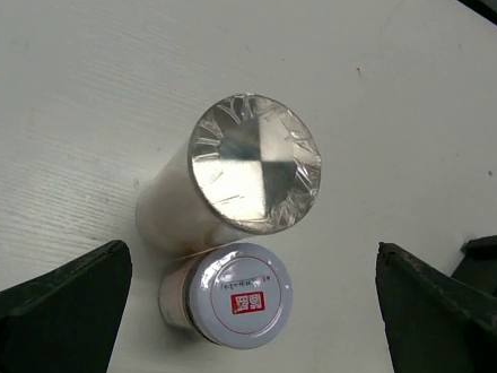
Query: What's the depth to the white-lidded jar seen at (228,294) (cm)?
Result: It's roughly 25.2 cm from the lens.
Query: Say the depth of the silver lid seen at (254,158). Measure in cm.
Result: The silver lid seen at (254,158) sits about 21.0 cm away.
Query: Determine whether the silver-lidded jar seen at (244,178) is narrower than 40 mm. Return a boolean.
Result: false
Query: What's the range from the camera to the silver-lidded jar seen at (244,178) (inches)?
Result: Somewhere near 8.1 in.
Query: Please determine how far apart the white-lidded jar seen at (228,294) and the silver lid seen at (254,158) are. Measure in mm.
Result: ~85 mm
